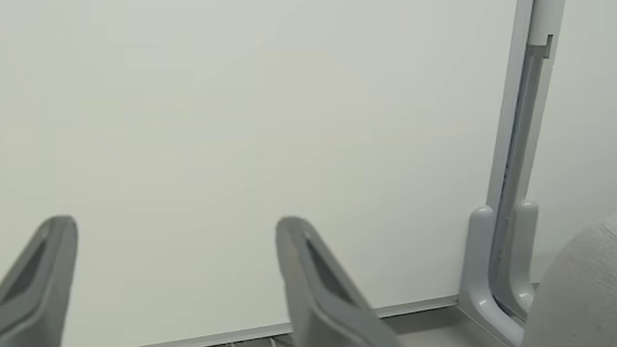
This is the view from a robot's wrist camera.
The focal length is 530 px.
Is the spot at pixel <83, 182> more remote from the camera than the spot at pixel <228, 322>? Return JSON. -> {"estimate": false}
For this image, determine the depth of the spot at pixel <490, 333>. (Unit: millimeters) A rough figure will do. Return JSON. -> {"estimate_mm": 989}
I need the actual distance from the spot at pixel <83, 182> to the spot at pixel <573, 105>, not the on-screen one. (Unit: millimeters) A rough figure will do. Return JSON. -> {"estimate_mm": 749}
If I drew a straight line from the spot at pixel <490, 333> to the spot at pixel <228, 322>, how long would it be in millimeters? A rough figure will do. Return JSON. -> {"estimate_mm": 470}
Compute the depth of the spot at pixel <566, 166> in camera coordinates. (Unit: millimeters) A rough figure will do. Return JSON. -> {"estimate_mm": 948}
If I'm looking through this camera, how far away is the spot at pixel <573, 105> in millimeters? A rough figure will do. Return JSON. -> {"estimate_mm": 907}
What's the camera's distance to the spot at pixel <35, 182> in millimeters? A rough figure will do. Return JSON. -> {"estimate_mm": 638}
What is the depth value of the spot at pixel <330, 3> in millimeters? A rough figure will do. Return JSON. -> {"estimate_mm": 711}
